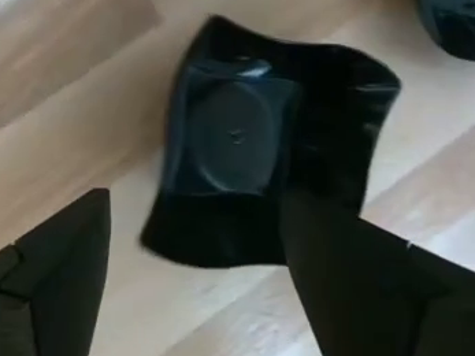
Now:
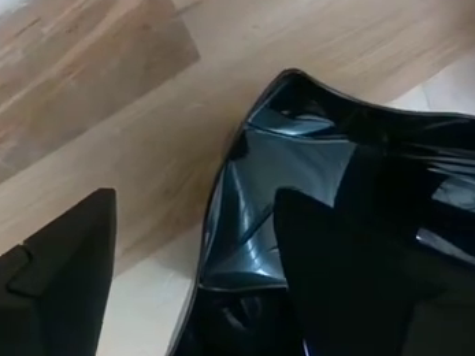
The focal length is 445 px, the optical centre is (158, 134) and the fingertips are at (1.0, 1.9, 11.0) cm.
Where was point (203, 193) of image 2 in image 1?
[166, 119]
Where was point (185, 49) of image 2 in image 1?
[154, 13]
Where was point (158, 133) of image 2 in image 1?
[139, 72]
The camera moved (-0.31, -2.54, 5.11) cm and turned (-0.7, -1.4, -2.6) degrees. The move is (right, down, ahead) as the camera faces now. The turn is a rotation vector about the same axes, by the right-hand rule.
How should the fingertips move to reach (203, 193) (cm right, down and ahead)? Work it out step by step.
Same point in image 1: (166, 119)
Lens distortion: small
With the camera's turn undone = (166, 119) rotated by (0.7, 1.4, 2.6) degrees = (178, 114)
Disparity in y = 114 - 193 = -79 px
Pixels from centre = 114 - 134 = -20 px
Depth = (focal length × move down - pixels from centre × move ahead) / disparity = (445 × (-2.54) - (-20) × 5.11) / (-79) = (-1130.3 - (-102.2)) / (-79) = -1028.1 / (-79) = 13.0 cm
Right of the camera = (x - centre x) × depth / focal length = (203 - 158) × 13.0 / 445 = 1.3 cm
Down from the camera = (y - centre y) × depth / focal length = (193 - 134) × 13.0 / 445 = 1.7 cm
From the fingertips = (right, down, depth) - fingertips = (1.3, 1.7, 13.0) - (1.0, 1.9, 11.0) = (0.3, -0.2, 2.0) cm
Would the fingertips close on that exact spot? no
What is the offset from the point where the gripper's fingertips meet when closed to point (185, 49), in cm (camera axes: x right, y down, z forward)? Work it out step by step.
Same point in image 1: (154, 13)
Lens distortion: small
With the camera's turn undone = (154, 13) rotated by (0.7, 1.4, 2.6) degrees = (171, 7)
Disparity in y = 7 - 49 = -42 px
Pixels from centre = 7 - 134 = -127 px
Depth = (focal length × move down - pixels from centre × move ahead) / disparity = (445 × (-2.54) - (-127) × 5.11) / (-42) = (-1130.3 - (-648.97)) / (-42) = -481.33 / (-42) = 11.5 cm
Right of the camera = (x - centre x) × depth / focal length = (185 - 158) × 11.5 / 445 = 0.7 cm
Down from the camera = (y - centre y) × depth / focal length = (49 - 134) × 11.5 / 445 = -2.2 cm
From the fingertips = (right, down, depth) - fingertips = (0.7, -2.2, 11.5) - (1.0, 1.9, 11.0) = (-0.3, -4.1, 0.5) cm
Would the fingertips close on that exact spot? no
